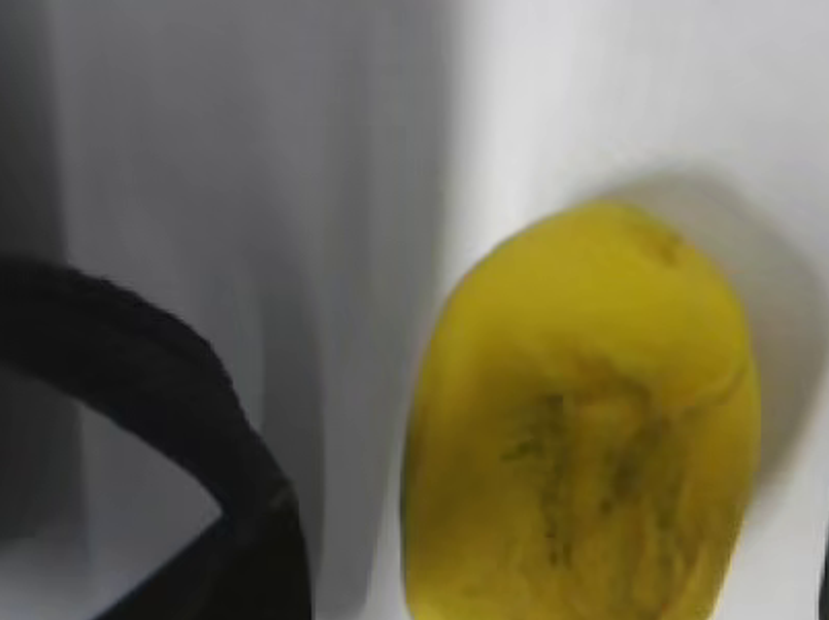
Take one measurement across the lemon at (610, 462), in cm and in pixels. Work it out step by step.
True size ≈ 4.4 cm
Opposite edges: (412, 401), (745, 504)
Size in the image = √((745 - 412)² + (504 - 401)²) = 349 px
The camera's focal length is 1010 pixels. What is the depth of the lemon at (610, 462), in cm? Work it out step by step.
Distance = focal length × true size / size in the image = 1010 × 4.4 / 349 = 12.7 cm
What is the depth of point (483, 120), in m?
0.153
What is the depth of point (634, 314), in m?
0.119
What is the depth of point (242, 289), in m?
0.177
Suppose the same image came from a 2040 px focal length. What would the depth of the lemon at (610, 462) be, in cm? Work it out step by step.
Distance = focal length × true size / size in the image = 2040 × 4.4 / 349 = 25.7 cm
